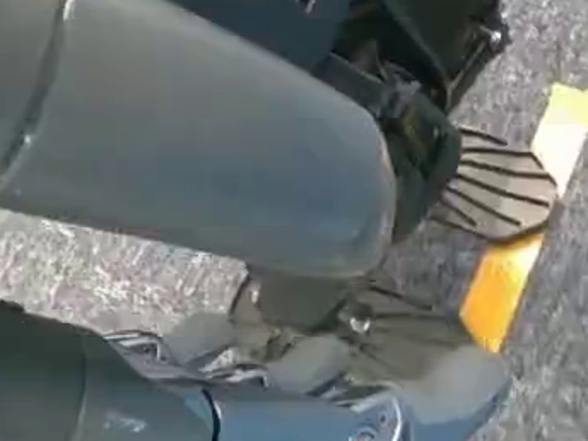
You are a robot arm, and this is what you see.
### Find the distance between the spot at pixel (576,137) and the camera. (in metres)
Around 0.719 meters.

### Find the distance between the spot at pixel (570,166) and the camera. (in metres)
Around 0.713 meters.

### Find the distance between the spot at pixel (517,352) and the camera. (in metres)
Around 0.674 meters.

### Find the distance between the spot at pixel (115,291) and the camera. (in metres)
Around 0.799 meters.

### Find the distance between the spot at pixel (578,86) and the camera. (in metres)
Around 0.735 meters.

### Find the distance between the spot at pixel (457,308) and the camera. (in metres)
Around 0.702 meters.

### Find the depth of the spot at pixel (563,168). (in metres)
Roughly 0.714 meters from the viewpoint.

